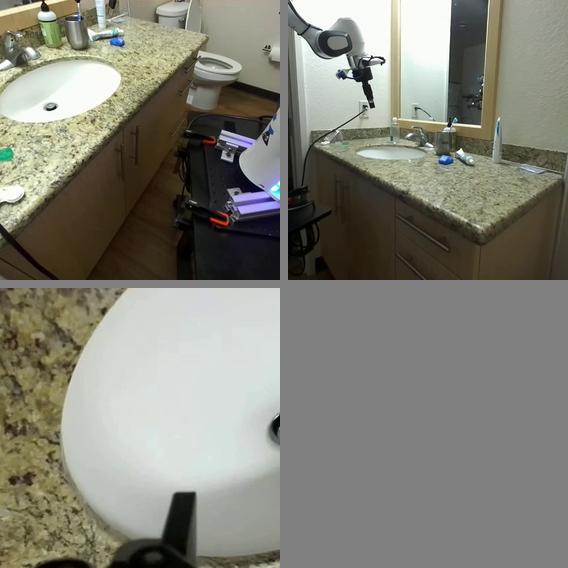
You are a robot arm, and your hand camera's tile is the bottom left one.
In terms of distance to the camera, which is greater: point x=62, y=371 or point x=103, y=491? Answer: point x=103, y=491
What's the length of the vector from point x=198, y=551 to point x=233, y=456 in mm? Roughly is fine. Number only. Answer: 119
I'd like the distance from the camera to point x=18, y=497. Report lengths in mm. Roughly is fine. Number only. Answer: 423
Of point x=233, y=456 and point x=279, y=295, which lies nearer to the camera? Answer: point x=279, y=295
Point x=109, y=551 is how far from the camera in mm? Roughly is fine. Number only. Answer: 463
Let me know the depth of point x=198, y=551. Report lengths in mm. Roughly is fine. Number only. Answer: 484
